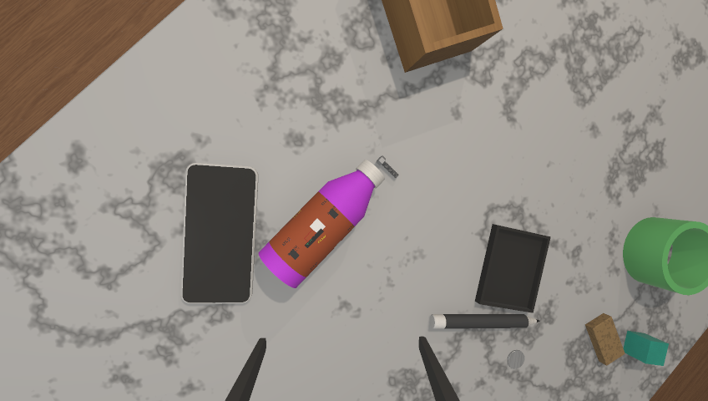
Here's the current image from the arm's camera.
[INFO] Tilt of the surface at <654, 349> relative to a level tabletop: 0 degrees
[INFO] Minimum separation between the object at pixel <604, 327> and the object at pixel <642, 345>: 1.1 centimeters
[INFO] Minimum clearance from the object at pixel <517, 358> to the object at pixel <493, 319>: 3.4 centimeters
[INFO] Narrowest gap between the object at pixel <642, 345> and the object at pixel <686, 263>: 6.9 centimeters
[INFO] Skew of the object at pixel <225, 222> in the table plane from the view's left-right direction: 86 degrees
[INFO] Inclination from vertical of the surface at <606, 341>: 90 degrees
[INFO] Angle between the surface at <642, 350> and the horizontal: 90 degrees
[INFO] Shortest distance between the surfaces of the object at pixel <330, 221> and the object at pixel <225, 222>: 1.1 centimeters
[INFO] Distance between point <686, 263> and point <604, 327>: 14.4 centimeters
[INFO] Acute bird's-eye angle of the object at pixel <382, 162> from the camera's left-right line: 43 degrees
